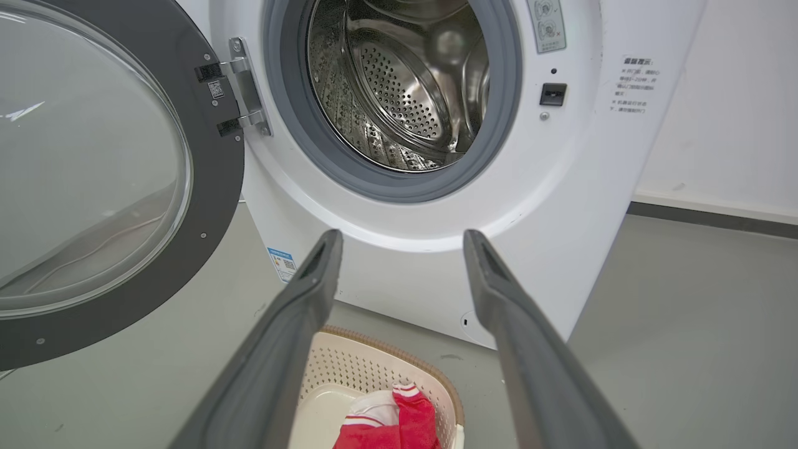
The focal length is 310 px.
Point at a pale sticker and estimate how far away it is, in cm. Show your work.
Location: (636, 83)
Opposite edges: (629, 113), (640, 58)
Span in the image = √((640 - 629)² + (113 - 58)²) = 56 px
Physical span ≈ 4.6 cm
Distance = focal length × physical span / span in the image = 310 × 4.6 / 56 = 25.5 cm
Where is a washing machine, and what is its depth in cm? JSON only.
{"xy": [406, 122], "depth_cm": 78.9}
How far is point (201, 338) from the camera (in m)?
0.687
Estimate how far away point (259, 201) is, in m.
0.590
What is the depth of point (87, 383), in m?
0.618
